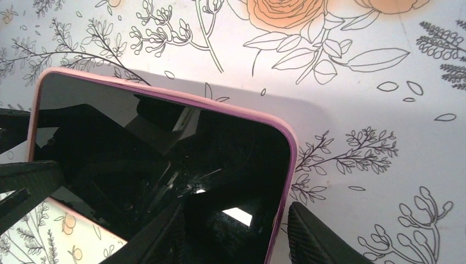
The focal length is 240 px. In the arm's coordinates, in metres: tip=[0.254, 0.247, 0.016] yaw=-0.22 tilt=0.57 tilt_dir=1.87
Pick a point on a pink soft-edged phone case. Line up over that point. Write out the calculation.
Pink soft-edged phone case: pixel (188, 99)
Spot straight below the gripper: (242, 214)
Gap right in the image ≈ -0.027 m
Gap up in the image ≈ 0.051 m
Image right, in the arm's axes = (cos(yaw), sin(yaw)) = (cos(-0.22), sin(-0.22)) = (0.976, -0.218)
Image up, in the arm's axes = (-sin(yaw), cos(yaw)) = (0.218, 0.976)
Move = gap right × image right + gap up × image up = -0.027 × (0.976, -0.218) + 0.051 × (0.218, 0.976) = (-0.015, 0.056) m
Goal = tip + move = (0.254, 0.247) + (-0.015, 0.056) = (0.239, 0.303) m
Distance to move = √((-0.015)² + 0.056²) = 0.058 m
Lined up already (within 0.02 m)? 0.058 ≥ 0.02, so no
